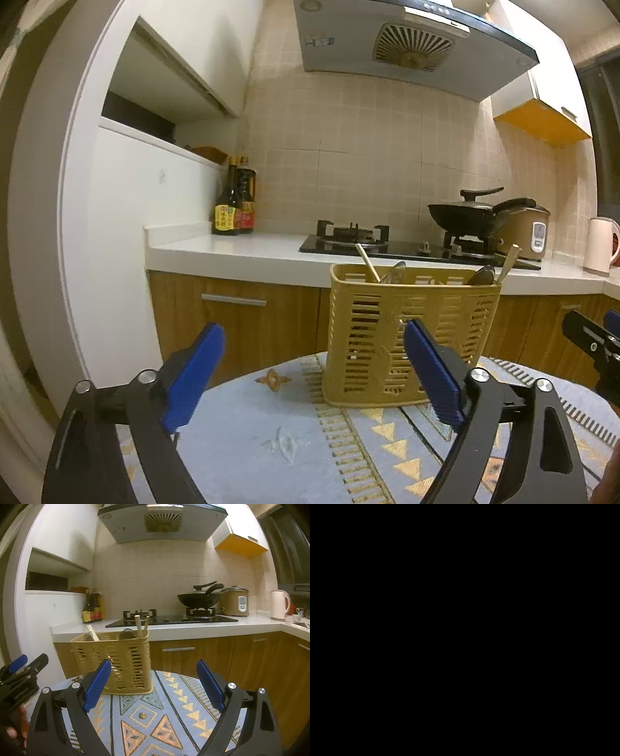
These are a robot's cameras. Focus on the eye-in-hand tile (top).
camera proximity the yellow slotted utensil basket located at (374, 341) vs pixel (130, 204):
yellow slotted utensil basket located at (374, 341)
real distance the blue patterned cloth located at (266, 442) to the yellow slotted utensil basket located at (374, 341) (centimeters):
15
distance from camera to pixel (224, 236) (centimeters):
80
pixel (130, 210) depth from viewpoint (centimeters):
44
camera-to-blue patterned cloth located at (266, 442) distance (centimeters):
19
